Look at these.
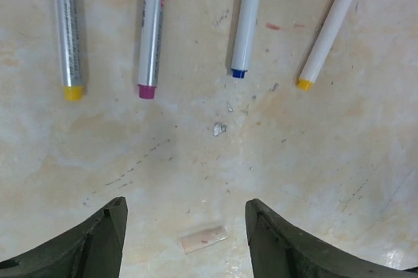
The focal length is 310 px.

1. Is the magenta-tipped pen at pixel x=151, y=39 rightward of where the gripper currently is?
Nope
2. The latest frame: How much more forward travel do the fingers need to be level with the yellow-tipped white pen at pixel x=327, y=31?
Approx. 0.097 meters
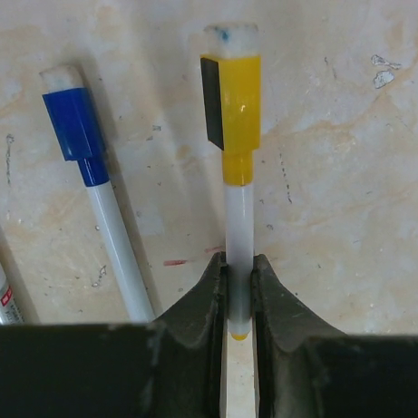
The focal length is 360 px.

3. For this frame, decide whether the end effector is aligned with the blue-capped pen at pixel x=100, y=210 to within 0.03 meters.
Nope
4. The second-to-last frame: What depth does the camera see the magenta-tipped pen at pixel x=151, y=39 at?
Approx. 0.159 meters
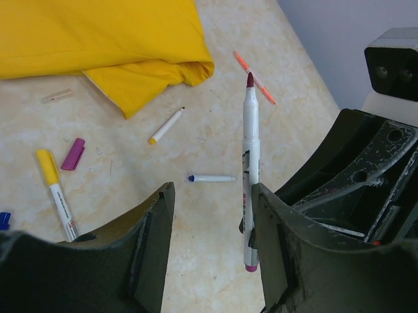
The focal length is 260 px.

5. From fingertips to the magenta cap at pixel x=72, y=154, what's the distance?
Approx. 0.220 meters
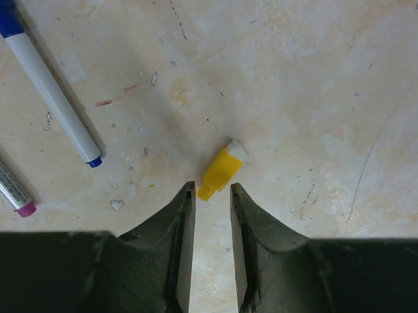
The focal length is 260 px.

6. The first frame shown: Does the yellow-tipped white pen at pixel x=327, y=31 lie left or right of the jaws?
Right
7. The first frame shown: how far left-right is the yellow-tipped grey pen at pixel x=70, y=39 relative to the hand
Left by 0.058 meters
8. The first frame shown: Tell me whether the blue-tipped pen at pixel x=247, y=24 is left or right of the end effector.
Right
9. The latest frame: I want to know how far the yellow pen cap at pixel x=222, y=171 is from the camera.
Approx. 0.152 meters
